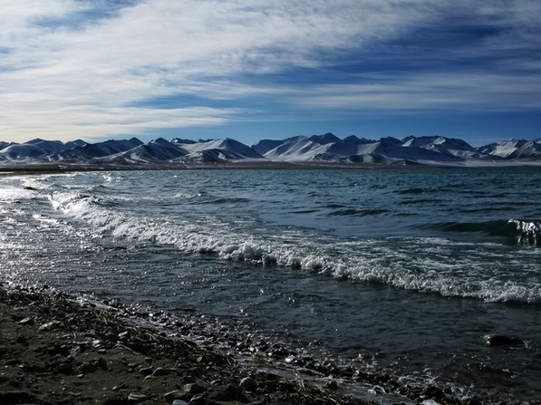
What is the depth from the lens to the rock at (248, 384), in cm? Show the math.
Opposite edges: (239, 384), (257, 384)
True size across the line of sight ~ 18.2 cm
Size in pixels = 257 - 239 = 18 px
Focal length ~ 510 px
Depth = focal length * true size / size in pixels = 510 * 18.2 / 18 = 515.7 cm
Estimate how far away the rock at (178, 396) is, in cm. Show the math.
Opposite edges: (163, 396), (189, 397)
True size across the line of sight ~ 23.3 cm
Size in pixels = sqrt((189 - 163)**2 + (397 - 396)**2) = 26 px
Depth = focal length * true size / size in pixels = 510 * 23.3 / 26 = 457.0 cm
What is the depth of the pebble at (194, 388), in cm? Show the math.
Opposite edges: (183, 389), (205, 387)
True size across the line of sight ~ 20.1 cm
Size in pixels = sqrt((205 - 183)**2 + (389 - 387)**2) = 22 px
Depth = focal length * true size / size in pixels = 510 * 20.1 / 22 = 466.0 cm
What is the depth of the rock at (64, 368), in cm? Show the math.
Opposite edges: (53, 368), (73, 368)
True size across the line of sight ~ 19.8 cm
Size in pixels = 73 - 53 = 20 px
Depth = focal length * true size / size in pixels = 510 * 19.8 / 20 = 504.9 cm
